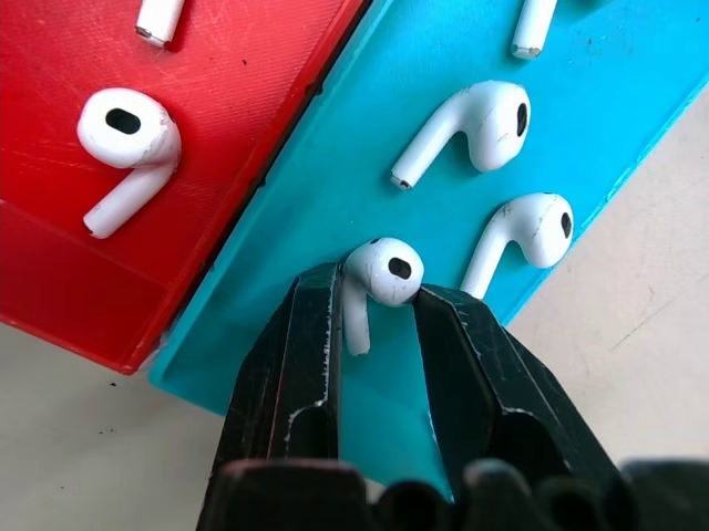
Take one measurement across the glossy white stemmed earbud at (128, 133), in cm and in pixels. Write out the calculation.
Real size ≈ 2.3 cm
Endpoints: (126, 89), (134, 213)
Apparent size = sqrt((134 - 126)^2 + (213 - 89)^2) = 124 px
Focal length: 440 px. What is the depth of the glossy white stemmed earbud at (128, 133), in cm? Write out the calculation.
Distance = focal length * real size / apparent size = 440 * 2.3 / 124 = 8.2 cm
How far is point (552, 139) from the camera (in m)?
0.10
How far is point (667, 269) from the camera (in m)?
0.12
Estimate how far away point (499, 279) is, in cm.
10.9
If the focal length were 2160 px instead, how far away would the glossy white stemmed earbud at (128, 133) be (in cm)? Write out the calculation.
Distance = focal length * real size / apparent size = 2160 * 2.3 / 124 = 40.1 cm
